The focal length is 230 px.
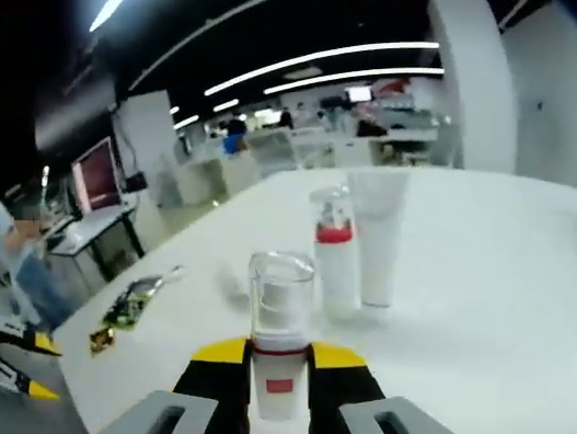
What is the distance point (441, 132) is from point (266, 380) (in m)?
2.176

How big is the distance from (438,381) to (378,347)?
0.086 meters

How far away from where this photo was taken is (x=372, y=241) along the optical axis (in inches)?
8.39

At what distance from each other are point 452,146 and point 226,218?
177.5cm

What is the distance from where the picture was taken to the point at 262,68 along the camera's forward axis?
4.040m

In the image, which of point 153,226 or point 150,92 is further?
point 150,92

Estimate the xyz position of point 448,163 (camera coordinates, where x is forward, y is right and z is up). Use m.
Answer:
(1.519, 1.284, 0.452)

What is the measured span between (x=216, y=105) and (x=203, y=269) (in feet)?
16.144

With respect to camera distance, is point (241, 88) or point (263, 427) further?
point (241, 88)

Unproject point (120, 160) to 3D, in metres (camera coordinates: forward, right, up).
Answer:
(3.177, -2.873, 1.042)

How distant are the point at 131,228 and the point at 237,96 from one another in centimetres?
451.6

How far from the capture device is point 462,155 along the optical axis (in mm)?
2013

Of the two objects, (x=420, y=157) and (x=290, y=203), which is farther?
(x=420, y=157)

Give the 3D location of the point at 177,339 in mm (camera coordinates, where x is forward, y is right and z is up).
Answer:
(278, -162, -176)

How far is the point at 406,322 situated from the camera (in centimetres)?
24.2

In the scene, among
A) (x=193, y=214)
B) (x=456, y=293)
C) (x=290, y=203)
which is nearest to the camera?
(x=456, y=293)

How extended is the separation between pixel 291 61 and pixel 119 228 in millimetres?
4117

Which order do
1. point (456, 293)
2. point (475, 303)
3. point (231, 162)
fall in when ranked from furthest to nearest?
point (231, 162)
point (456, 293)
point (475, 303)

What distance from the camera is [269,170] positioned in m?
2.119

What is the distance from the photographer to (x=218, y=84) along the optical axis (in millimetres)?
4247

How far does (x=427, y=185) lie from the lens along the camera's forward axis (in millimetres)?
661

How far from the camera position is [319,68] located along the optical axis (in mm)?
3966

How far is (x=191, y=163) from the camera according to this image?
328.1cm
